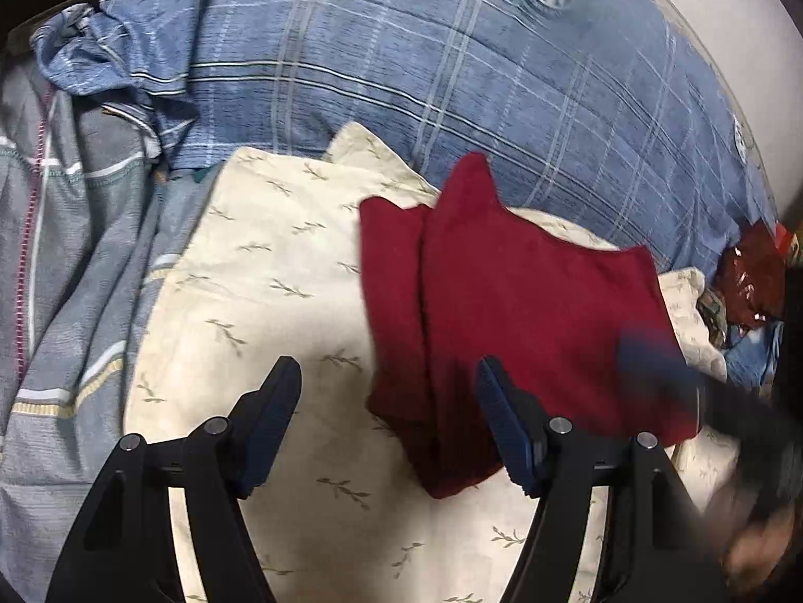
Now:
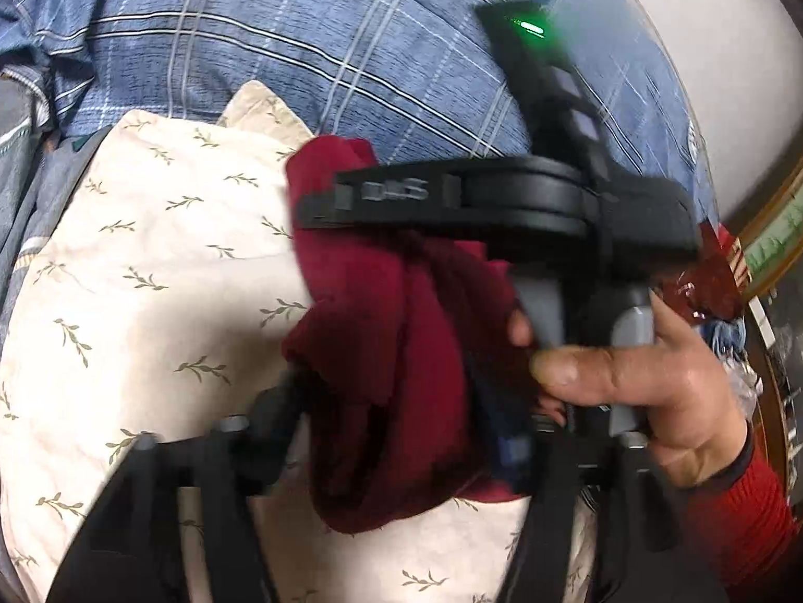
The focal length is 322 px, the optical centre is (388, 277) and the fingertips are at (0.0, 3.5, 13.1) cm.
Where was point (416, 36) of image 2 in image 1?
[485, 75]
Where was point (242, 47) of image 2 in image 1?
[338, 92]
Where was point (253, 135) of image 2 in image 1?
[357, 169]
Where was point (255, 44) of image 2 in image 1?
[349, 89]
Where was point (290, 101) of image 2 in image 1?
[386, 139]
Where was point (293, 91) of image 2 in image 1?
[388, 130]
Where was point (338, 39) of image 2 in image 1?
[420, 83]
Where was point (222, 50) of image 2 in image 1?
[321, 96]
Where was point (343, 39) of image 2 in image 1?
[425, 83]
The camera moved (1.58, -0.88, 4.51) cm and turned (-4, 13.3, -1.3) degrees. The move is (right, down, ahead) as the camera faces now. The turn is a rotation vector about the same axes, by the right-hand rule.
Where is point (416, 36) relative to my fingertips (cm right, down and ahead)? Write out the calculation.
In image 1: (485, 75)
Lens distortion: too large to triangulate
Depth ≈ 22.2 cm
Right of the camera ≈ 2.4 cm
Down from the camera ≈ -21.1 cm
Offset = (right, down, depth) − fingertips = (2.4, -21.1, 22.2) − (0.0, 3.5, 13.1) = (2.4, -24.6, 9.1) cm
If I closed now, would that point be between the fingertips? no
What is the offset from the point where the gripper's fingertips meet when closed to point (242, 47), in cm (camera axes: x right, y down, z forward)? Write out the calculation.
In image 1: (338, 92)
Lens distortion: too large to triangulate
Depth ≈ 18.4 cm
Right of the camera ≈ -11.4 cm
Down from the camera ≈ -18.0 cm
Offset = (right, down, depth) − fingertips = (-11.4, -18.0, 18.4) − (0.0, 3.5, 13.1) = (-11.4, -21.5, 5.3) cm
If I closed now, would that point be between the fingertips? no
